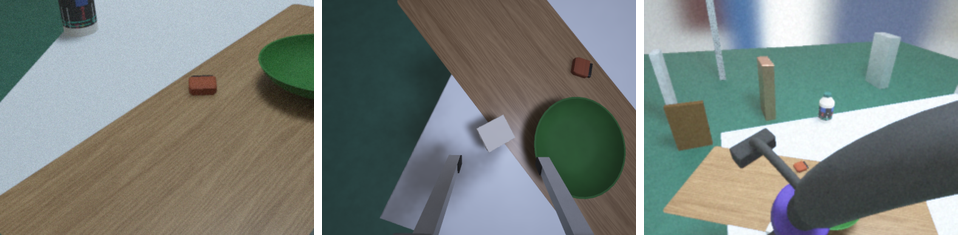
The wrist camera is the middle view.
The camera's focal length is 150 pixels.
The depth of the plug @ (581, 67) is ten inches.
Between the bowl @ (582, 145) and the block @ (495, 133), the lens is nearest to the block.
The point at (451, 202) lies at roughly ten inches from the camera.
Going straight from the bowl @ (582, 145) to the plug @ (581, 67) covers six inches.
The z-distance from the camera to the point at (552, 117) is ten inches.
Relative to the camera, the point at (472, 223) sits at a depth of ten inches.
